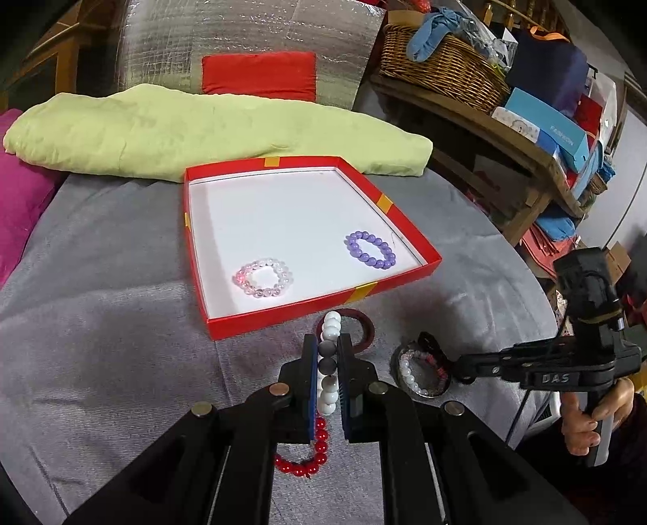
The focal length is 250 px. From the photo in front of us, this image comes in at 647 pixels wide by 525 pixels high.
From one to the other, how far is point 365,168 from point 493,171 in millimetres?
645

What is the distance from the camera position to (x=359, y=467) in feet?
0.468

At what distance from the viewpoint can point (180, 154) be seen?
290mm

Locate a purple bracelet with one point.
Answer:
[369, 250]

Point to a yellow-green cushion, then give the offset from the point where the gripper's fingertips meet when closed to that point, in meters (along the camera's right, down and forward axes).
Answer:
(202, 129), offset (-0.194, -0.272, 0.181)

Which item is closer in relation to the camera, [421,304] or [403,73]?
[421,304]

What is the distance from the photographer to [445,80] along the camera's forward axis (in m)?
0.506

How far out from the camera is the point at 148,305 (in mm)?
186

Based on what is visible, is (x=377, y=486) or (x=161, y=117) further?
(x=161, y=117)

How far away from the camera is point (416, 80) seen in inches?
21.90

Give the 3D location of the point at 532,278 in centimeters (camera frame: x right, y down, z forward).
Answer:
(47.2, 0.3, 41.2)

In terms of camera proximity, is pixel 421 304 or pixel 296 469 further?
pixel 421 304

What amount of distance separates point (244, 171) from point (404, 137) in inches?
14.59

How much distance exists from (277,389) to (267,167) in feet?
1.204

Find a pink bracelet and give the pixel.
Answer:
(263, 278)

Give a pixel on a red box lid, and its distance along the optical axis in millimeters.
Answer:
[322, 305], 214 millimeters

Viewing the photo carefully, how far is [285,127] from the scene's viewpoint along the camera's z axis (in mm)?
385

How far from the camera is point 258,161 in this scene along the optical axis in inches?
13.81

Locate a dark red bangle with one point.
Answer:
[362, 323]

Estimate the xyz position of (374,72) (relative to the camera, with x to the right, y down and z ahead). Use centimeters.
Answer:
(21.4, -85.3, 75.8)

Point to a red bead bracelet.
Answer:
(309,454)

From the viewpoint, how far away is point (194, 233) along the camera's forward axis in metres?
0.252

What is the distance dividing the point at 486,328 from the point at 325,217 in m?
0.256
